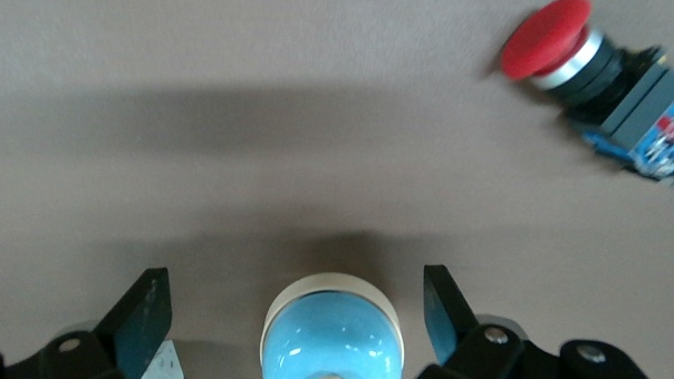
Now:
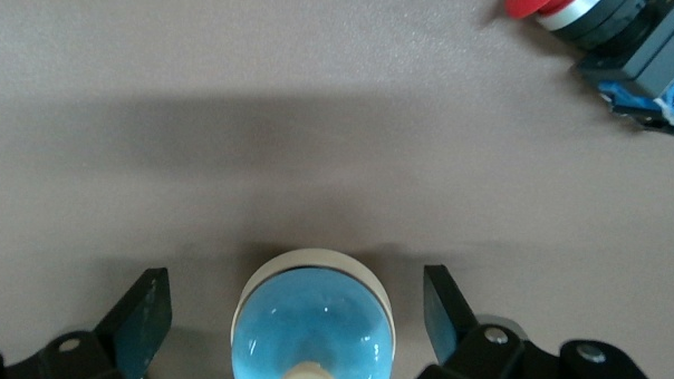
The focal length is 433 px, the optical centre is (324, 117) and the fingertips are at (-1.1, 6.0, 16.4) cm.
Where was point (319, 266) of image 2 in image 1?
[335, 290]
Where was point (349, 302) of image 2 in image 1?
[363, 321]
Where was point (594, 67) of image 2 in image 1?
[578, 119]
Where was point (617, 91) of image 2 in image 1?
[598, 141]
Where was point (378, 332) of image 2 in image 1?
[388, 346]
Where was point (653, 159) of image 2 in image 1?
[628, 196]
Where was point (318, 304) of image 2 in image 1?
[336, 325]
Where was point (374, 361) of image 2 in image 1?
[386, 373]
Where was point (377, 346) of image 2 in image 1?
[388, 358]
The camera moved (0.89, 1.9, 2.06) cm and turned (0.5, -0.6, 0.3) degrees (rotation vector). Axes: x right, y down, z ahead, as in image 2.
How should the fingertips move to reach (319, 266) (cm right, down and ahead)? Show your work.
Same point in image 1: (335, 290)
Lens distortion: small
Without the rotation = (335, 290) rotated by (-0.5, 0.6, -0.3) degrees = (341, 294)
Parallax in y = 294 - 266 = 28 px
Pixels from centre = 294 - 117 = 177 px
Depth = (focal length * move down - pixels from centre * move ahead) / parallax = (433 * 1.9 - 177 * 2.06) / 28 = (822.7 - 364.62) / 28 = 458.08 / 28 = 16.4 cm
Right of the camera = (x - centre x) * depth / focal length = (319 - 324) * 16.4 / 433 = -0.2 cm
Down from the camera = (y - centre y) * depth / focal length = (266 - 117) * 16.4 / 433 = 5.6 cm
Offset = (right, down, depth) - fingertips = (-0.2, 5.6, 16.4) - (-1.1, 6.0, 16.4) = (0.9, -0.4, 0.0) cm
Is that point where the fingertips would close? yes
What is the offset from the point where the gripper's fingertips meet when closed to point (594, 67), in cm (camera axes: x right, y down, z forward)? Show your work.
Same point in image 1: (578, 119)
Lens distortion: small
Without the rotation = (578, 119) rotated by (-0.5, 0.6, -0.3) degrees = (584, 121)
Parallax in y = 121 - 67 = 54 px
Pixels from centre = 121 - 117 = 4 px
Depth = (focal length * move down - pixels from centre * move ahead) / parallax = (433 * 1.9 - 4 * 2.06) / 54 = (822.7 - 8.24) / 54 = 814.46 / 54 = 15.1 cm
Right of the camera = (x - centre x) * depth / focal length = (594 - 324) * 15.1 / 433 = 9.4 cm
Down from the camera = (y - centre y) * depth / focal length = (67 - 117) * 15.1 / 433 = -1.7 cm
Offset = (right, down, depth) - fingertips = (9.4, -1.7, 15.1) - (-1.1, 6.0, 16.4) = (10.5, -7.7, -1.3) cm
Is that point where the fingertips would close? no
